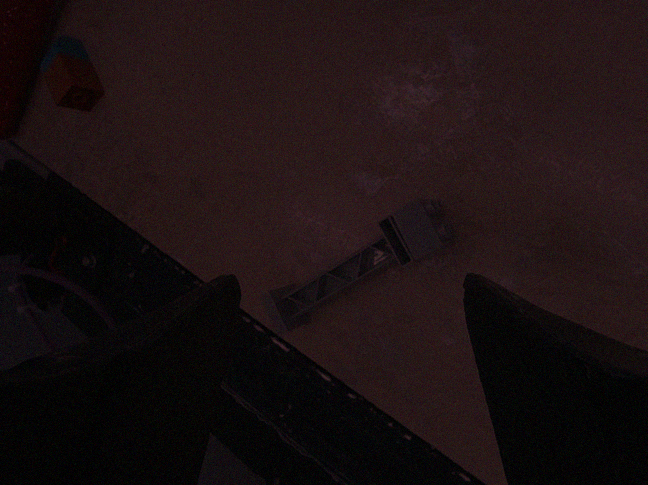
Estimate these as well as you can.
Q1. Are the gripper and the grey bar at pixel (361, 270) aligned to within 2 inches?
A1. No

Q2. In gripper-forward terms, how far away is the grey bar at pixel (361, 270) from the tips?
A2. Around 3.0 inches

